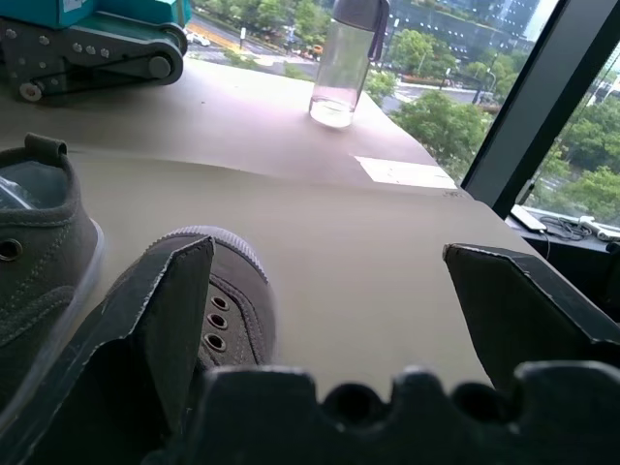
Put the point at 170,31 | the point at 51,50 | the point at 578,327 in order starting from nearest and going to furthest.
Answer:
the point at 578,327 → the point at 51,50 → the point at 170,31

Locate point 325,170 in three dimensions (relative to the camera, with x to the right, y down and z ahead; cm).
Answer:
(2.4, -7.0, 43.5)

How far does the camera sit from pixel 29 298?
0.15m

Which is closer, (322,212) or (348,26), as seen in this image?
(322,212)

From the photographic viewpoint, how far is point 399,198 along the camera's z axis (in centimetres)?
42.1

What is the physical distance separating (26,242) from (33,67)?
274mm

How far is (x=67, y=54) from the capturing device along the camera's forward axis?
0.34 m

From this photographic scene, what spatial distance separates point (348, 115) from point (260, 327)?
453 millimetres

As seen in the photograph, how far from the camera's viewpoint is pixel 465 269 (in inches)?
3.69

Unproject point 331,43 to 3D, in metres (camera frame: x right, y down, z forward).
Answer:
(0.034, -0.241, 0.486)

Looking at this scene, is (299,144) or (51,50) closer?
(51,50)

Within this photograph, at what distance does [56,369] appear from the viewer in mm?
56

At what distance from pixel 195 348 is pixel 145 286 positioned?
0.03 meters

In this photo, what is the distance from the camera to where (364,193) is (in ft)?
1.33

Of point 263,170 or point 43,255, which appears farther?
point 263,170

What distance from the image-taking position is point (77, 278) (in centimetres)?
17.8

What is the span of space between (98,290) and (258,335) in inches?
3.62

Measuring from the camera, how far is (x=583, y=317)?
61 mm

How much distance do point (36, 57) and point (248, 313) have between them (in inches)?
12.67

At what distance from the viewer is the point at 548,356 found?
6.5 cm

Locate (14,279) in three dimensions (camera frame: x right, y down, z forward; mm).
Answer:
(-106, 17, 138)

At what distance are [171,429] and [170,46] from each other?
379mm

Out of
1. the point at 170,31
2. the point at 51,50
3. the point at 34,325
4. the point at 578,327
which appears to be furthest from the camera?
the point at 170,31
